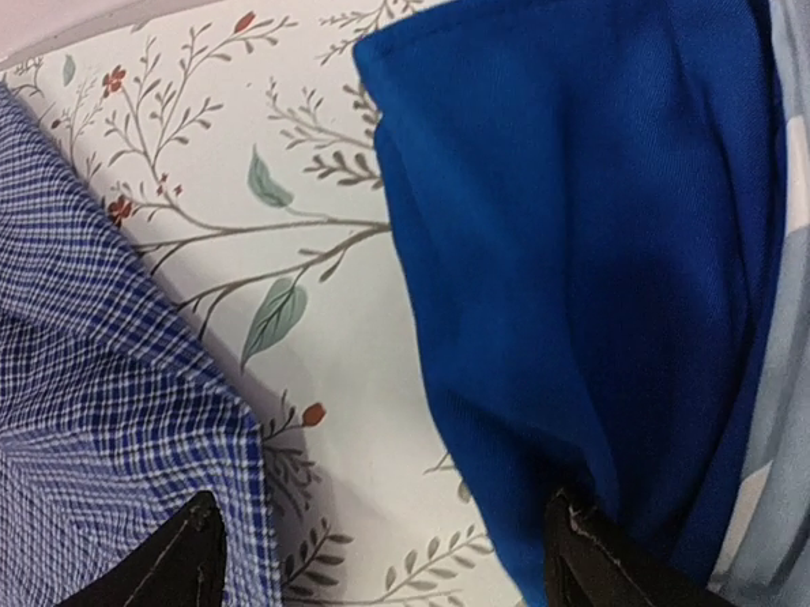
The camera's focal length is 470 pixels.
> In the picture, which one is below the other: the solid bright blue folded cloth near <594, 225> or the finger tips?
the finger tips
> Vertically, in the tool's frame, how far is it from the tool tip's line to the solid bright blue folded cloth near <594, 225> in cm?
up: 5.3 centimeters
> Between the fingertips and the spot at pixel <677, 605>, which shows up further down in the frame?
the spot at pixel <677, 605>
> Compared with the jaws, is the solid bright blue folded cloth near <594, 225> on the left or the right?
right
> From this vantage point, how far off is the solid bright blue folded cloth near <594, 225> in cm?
approx. 10.7 centimeters
